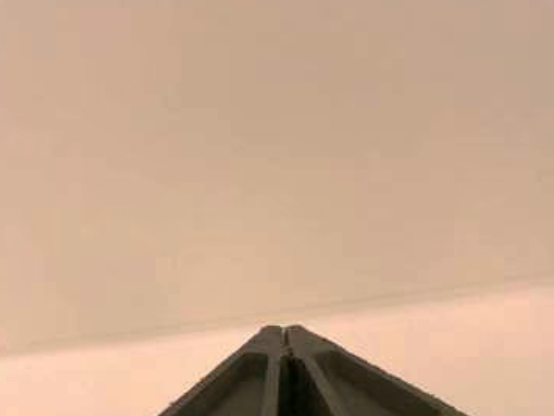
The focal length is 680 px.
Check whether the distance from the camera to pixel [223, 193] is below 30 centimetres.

No

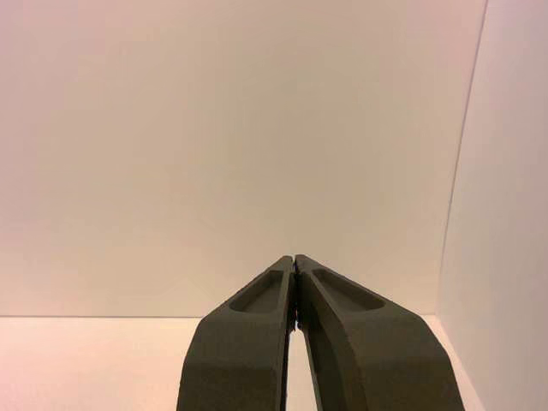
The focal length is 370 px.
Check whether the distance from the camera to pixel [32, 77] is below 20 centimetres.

No

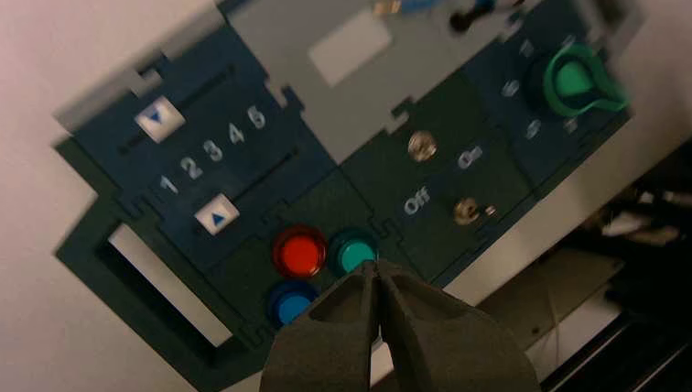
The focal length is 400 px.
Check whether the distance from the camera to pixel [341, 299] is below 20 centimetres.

Yes

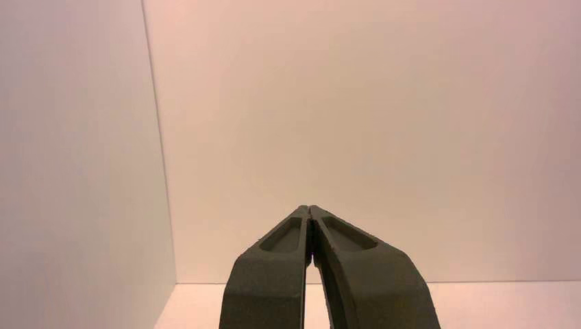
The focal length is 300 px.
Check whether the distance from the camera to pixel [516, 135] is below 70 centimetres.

Yes

